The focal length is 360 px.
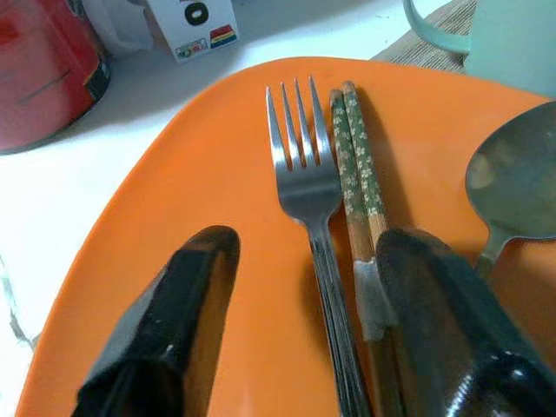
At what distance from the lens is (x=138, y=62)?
238 mm

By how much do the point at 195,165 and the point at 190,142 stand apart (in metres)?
0.01

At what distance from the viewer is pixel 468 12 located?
0.20 m

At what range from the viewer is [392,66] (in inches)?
6.40

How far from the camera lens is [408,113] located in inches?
5.92

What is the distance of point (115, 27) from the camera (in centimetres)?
21.2

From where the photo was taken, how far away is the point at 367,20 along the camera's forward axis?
8.53 inches

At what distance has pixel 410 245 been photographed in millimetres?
92

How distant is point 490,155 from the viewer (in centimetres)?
13.0

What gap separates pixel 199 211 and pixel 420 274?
0.307 ft

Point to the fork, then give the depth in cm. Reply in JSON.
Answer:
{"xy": [304, 173], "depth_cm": 14.1}

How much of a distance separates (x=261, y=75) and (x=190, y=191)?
2.70 inches

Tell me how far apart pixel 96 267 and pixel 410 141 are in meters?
0.13

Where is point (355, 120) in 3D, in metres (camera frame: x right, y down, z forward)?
(0.031, -0.036, 0.146)

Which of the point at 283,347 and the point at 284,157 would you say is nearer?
the point at 283,347

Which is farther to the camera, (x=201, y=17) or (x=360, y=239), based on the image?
(x=201, y=17)

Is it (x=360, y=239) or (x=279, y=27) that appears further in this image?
(x=279, y=27)

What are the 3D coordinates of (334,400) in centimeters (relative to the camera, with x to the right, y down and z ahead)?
(1.5, 5.6, 10.1)
